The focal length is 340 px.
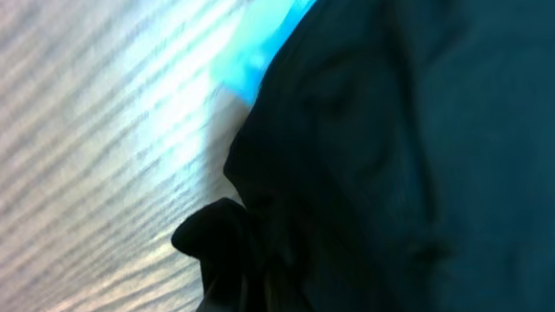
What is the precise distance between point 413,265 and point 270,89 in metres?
0.10

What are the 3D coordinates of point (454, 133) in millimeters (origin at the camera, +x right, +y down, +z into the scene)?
(66, -9, 130)

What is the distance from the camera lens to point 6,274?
0.555 ft

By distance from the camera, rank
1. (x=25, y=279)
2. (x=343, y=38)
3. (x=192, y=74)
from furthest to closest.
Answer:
(x=25, y=279) → (x=192, y=74) → (x=343, y=38)

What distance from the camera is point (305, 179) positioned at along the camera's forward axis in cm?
14.6

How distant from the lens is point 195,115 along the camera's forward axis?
0.505 ft

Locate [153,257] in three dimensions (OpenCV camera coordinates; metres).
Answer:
(-0.063, 0.051, 0.170)

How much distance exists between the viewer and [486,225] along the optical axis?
5.60 inches

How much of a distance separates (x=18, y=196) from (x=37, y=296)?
0.184 feet

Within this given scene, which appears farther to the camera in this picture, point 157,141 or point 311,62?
point 157,141

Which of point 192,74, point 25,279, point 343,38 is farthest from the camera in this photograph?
point 25,279

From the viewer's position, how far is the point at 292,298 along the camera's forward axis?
0.215 feet

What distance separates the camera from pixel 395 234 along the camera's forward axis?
0.473ft

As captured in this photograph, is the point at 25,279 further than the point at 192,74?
Yes

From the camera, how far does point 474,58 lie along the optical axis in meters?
0.12

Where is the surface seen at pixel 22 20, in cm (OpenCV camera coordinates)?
(-11.3, -6.0, 14.1)

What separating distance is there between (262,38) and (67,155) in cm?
10.7

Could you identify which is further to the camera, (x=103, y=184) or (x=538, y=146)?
(x=103, y=184)

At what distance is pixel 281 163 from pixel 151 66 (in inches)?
2.86

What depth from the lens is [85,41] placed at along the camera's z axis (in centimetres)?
14.4

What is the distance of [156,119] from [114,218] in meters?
0.06

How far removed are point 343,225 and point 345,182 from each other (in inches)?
0.83

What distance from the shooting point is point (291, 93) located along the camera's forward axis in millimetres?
136
